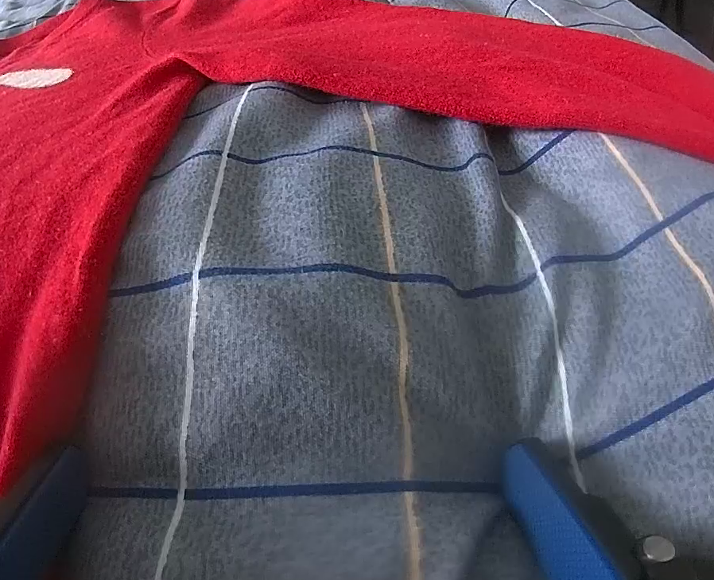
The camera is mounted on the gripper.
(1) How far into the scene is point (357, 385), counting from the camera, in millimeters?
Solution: Looks like 100 millimeters.
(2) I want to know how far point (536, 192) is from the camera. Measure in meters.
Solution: The depth is 0.151 meters.
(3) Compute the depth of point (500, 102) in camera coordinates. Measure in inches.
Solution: Maybe 6.7 inches.
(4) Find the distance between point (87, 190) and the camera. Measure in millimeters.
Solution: Approximately 134 millimeters.
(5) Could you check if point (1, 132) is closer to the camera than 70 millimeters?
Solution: nope
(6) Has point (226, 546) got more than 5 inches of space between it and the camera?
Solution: nope
